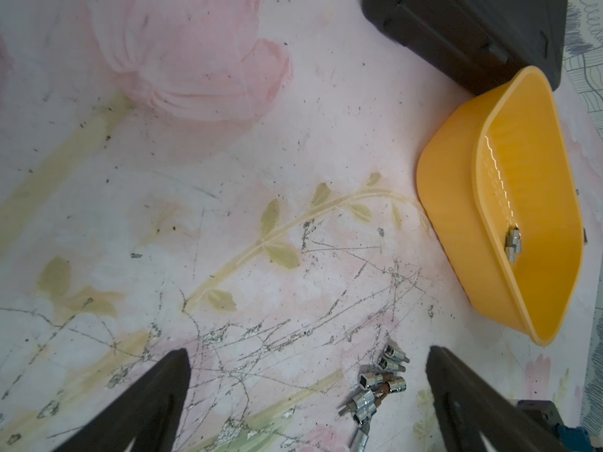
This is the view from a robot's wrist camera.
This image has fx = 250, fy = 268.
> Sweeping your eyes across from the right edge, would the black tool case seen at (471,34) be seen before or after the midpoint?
before
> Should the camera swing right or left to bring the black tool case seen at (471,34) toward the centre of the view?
right
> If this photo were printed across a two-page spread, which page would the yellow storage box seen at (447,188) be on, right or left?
right
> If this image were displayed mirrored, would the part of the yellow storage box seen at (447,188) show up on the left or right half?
left
